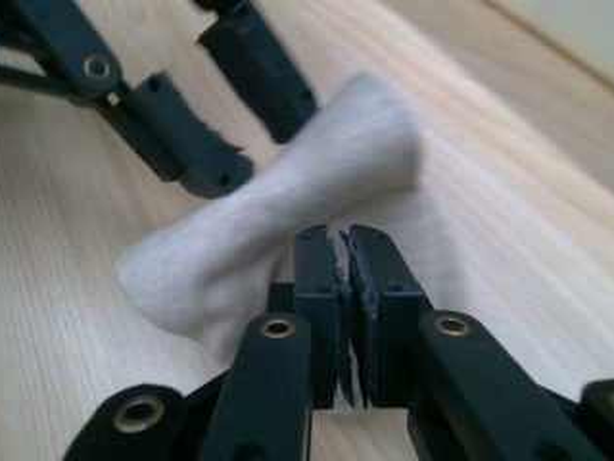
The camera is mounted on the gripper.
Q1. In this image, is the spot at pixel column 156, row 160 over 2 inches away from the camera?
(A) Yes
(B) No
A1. A

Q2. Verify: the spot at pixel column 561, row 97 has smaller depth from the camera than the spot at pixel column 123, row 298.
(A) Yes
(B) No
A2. B

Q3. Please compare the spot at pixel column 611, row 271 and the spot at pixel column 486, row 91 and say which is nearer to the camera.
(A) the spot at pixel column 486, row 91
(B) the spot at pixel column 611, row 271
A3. B

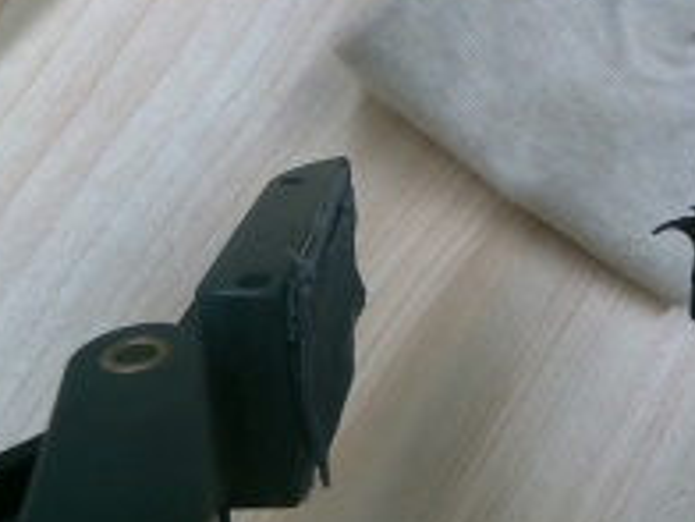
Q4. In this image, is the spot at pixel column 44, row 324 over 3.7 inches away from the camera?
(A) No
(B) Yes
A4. B

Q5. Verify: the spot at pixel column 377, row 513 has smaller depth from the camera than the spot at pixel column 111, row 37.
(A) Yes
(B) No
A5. A

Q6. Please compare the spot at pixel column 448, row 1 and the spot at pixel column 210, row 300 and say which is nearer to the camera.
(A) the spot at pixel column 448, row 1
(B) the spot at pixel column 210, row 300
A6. B

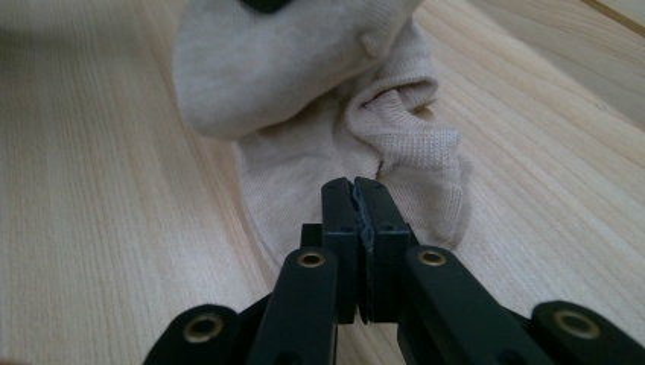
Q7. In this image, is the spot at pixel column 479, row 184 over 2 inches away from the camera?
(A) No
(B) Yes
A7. B

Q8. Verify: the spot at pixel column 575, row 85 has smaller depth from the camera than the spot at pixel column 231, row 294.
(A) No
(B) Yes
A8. A

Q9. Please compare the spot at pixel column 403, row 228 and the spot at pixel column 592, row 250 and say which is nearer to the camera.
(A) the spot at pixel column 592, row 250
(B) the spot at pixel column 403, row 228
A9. B

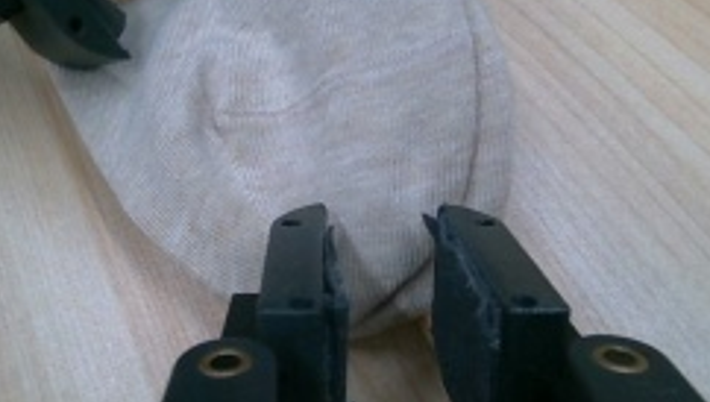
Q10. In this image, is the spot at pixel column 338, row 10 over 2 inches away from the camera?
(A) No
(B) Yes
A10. B

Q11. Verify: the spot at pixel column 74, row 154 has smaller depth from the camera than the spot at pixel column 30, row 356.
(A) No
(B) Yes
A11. A

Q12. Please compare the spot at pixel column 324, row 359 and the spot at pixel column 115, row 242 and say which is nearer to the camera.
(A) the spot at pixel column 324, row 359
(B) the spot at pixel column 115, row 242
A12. A

